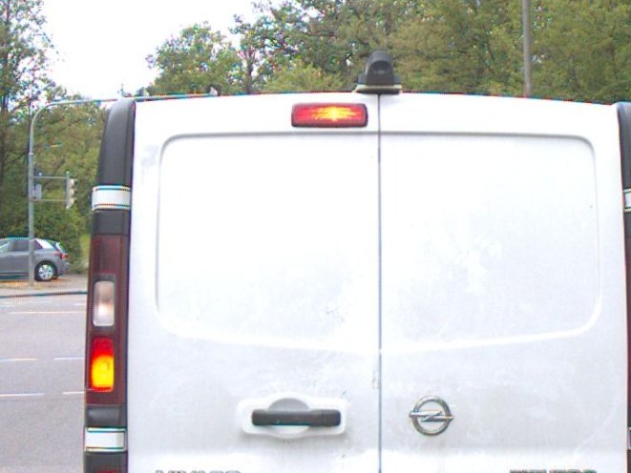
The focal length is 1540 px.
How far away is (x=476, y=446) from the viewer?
4.61 metres

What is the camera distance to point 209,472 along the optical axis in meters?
4.58

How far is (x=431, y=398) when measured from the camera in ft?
15.1

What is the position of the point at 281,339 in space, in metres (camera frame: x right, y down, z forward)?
(-0.10, 0.29, 4.62)

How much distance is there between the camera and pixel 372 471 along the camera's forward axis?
4597 millimetres

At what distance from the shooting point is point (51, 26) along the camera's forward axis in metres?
68.4

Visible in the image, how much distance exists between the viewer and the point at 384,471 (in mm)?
4600

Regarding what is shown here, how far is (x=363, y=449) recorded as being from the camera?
15.1 feet

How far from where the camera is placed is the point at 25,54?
222 ft

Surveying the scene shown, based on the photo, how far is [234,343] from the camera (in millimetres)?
4595

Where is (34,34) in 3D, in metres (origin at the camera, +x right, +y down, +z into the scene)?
(-12.44, -8.53, 68.80)
